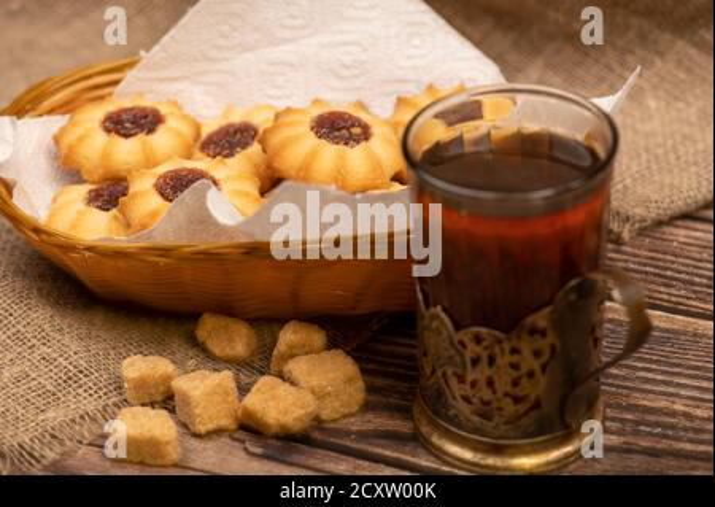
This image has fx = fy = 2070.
Query: Looking at the picture, what's the actual width of the brown sugar cube at (329, 382)? Reply in plain English.
Result: I'd put it at 0.9 in.
Query: Measure longest side of the flower-shaped cookie at (124, 137). Reply in plain English.
Result: Probably 2.1 in.
Query: Give me the longest visible dimension of the glass of tea at (515, 275). Reply in plain English.
Result: close to 4.8 in
Query: How wide must the gripper open to fit around the glass of tea at (515, 275)? Reply in plain English.
Result: 2.8 in
Query: What is the depth value of the glass of tea at (515, 275)? Reply in plain English.
Result: About 25.2 in.
